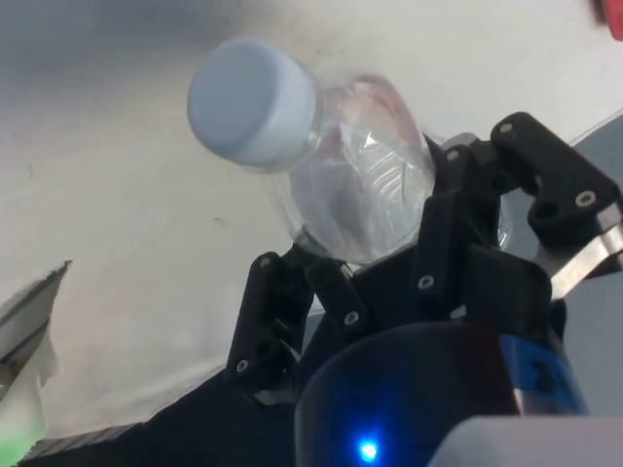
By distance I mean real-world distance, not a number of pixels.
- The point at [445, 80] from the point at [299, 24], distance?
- 0.145 metres
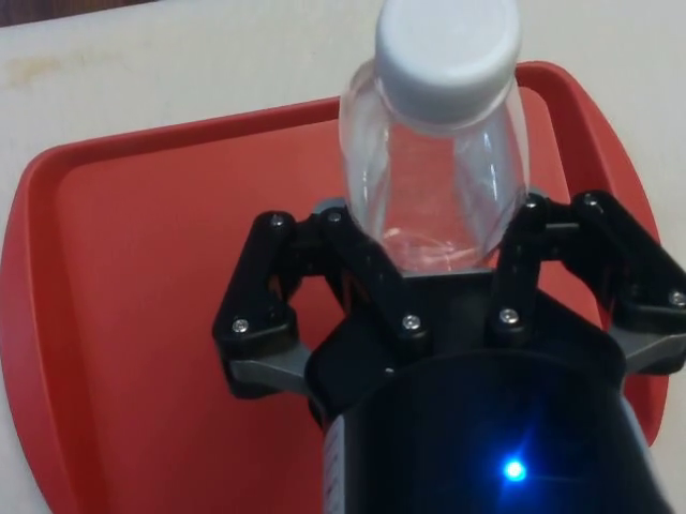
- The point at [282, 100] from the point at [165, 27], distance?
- 0.088 metres
